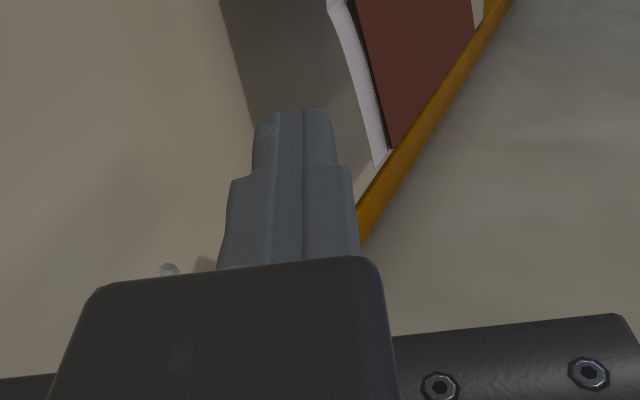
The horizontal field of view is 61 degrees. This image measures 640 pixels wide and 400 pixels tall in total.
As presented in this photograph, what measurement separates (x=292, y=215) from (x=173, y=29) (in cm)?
12.3

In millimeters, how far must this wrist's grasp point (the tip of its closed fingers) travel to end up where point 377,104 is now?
69

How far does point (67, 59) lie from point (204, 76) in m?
0.064

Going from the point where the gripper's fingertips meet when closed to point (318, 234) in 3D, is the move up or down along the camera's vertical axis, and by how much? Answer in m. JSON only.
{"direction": "down", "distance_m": 0.020}

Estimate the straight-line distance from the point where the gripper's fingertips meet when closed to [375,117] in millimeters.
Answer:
67

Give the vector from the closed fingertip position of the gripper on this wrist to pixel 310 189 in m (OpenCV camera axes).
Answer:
(0.004, 0.011, -0.040)

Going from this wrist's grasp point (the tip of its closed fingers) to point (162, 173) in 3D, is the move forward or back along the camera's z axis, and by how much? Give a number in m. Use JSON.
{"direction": "forward", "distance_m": 0.056}

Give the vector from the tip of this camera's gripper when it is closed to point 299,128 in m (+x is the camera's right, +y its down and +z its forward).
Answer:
(0.001, -0.005, -0.017)

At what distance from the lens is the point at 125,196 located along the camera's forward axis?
0.199 m

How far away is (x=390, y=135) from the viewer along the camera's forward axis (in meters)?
0.222

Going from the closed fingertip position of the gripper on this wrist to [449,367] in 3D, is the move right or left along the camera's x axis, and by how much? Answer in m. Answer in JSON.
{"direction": "right", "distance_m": 0.022}

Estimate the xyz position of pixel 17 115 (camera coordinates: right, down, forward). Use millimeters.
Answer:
(-87, -24, 157)

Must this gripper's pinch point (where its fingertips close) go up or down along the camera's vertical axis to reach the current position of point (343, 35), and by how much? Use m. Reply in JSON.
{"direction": "up", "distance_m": 0.044}

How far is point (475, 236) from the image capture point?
1.331 ft

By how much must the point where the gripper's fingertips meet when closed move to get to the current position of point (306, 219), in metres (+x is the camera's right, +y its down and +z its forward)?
(0.003, 0.018, -0.047)

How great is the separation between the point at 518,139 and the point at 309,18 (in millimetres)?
279

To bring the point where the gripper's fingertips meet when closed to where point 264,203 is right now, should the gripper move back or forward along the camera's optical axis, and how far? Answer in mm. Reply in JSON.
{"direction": "back", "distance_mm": 41}

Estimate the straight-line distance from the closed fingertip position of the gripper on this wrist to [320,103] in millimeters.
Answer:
165

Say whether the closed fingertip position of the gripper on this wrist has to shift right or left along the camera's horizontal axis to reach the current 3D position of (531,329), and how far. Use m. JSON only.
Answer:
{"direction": "right", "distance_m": 0.034}

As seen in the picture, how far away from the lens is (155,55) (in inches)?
7.84
